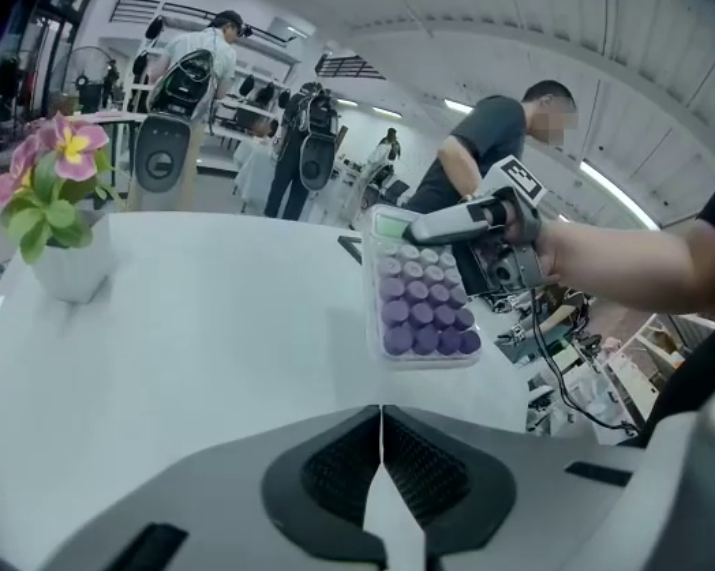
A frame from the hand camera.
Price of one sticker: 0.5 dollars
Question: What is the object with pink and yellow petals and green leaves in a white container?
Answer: It is a potted flower.

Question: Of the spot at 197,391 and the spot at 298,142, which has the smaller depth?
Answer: The nearer to the camera, of the spot at 197,391 and the spot at 298,142, is the spot at 197,391.

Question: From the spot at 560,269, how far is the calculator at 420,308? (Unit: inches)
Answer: Measured point to point, the spot at 560,269 and the calculator at 420,308 are 8.6 inches apart.

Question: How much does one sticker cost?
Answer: 0.5 dollars

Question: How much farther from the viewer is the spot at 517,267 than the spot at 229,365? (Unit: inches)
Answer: The depth of the spot at 517,267 exceeds that of the spot at 229,365 by 1.0 inches.

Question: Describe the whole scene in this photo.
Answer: A calculator is being held by a gripper device over a white table, with a potted flower on the left and another gripper's dark jaws in the foreground. Behind the table, several people stand in a bright workshop-like room, some wearing backpacks. Shelves and assorted equipment fill the background.

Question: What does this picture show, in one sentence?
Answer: It shows a view from a gripper at a white table, where another hand-operated gripper is at a purple-keyed calculator while people stand in the room behind.

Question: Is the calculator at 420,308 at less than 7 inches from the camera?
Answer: Yes

